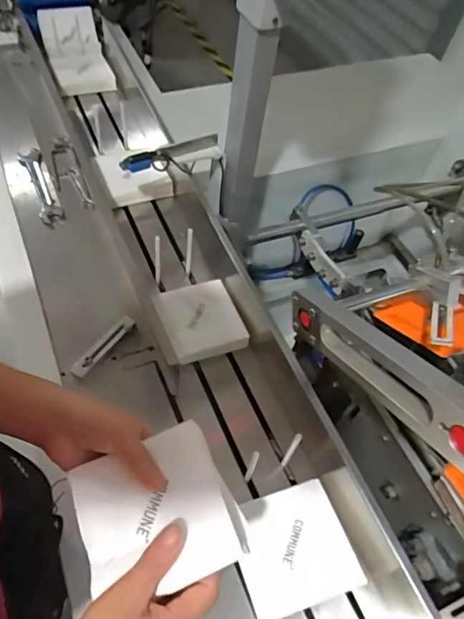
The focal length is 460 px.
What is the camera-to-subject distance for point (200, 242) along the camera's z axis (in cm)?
84.8

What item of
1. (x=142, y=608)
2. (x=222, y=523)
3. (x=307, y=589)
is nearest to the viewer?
(x=142, y=608)

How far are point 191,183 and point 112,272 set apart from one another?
0.693 feet

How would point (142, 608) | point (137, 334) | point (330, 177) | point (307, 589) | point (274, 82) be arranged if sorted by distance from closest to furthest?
point (142, 608)
point (307, 589)
point (137, 334)
point (330, 177)
point (274, 82)

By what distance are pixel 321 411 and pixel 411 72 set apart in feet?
3.118

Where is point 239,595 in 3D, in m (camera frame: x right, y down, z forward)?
(0.008, 0.301, 0.473)

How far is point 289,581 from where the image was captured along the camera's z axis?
47.6 cm

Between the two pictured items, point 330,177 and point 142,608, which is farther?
point 330,177

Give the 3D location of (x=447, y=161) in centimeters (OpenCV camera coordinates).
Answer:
(44.7, -30.7, 100.2)

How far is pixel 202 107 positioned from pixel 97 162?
0.344m

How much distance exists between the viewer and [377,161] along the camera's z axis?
0.990 metres

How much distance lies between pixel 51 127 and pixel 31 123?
6.2cm

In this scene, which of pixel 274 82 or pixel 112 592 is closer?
pixel 112 592

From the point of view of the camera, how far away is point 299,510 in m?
0.517

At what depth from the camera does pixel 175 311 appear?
658 millimetres

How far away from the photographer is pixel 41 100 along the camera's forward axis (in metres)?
0.930

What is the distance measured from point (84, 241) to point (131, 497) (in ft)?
1.668

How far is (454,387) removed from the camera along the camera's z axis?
1.082 ft

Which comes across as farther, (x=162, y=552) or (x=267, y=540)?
(x=267, y=540)

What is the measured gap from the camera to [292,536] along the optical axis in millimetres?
500

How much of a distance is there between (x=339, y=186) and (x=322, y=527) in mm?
718

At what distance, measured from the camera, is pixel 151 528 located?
0.364 meters

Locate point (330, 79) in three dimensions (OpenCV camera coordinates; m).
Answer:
(0.233, -0.547, 1.144)
